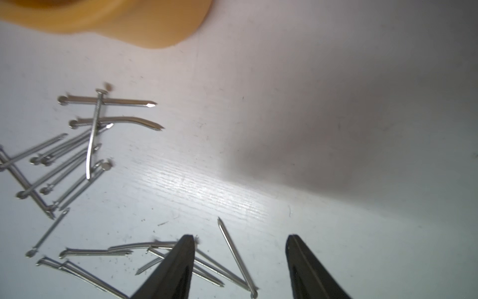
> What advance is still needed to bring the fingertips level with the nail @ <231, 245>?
3.1 cm
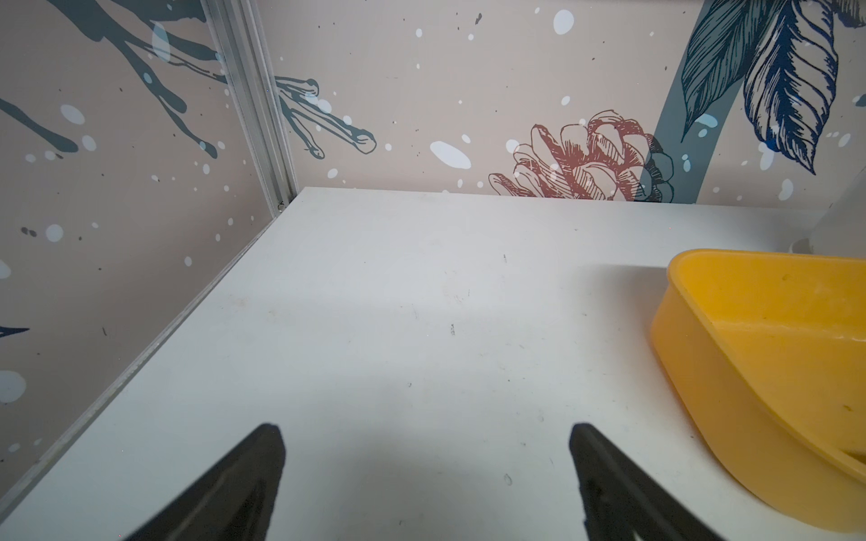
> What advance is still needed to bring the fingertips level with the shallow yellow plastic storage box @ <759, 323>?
14.2 cm
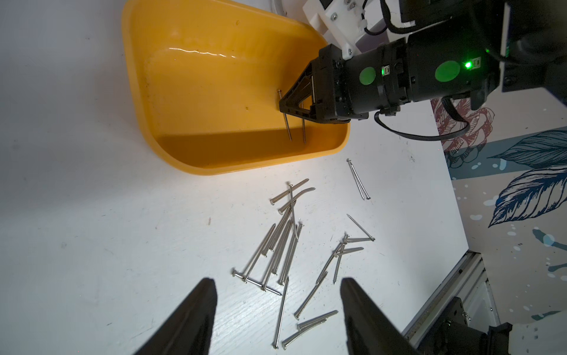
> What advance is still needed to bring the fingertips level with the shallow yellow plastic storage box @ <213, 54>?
22.5 cm
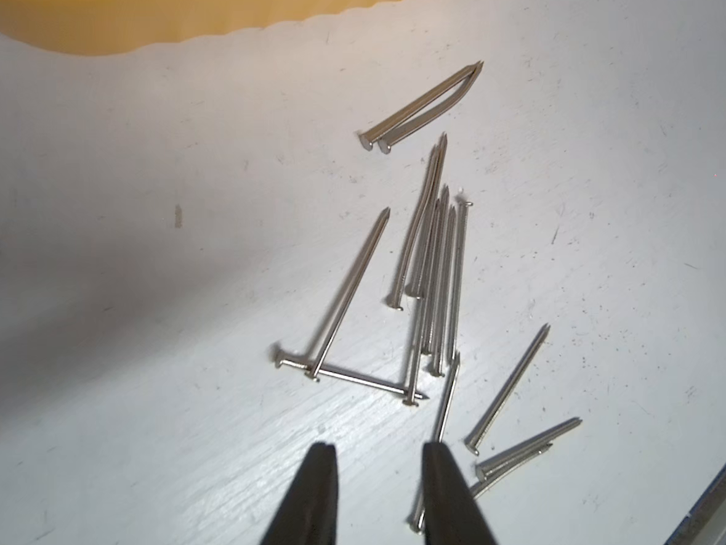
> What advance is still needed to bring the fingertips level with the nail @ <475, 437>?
7.4 cm
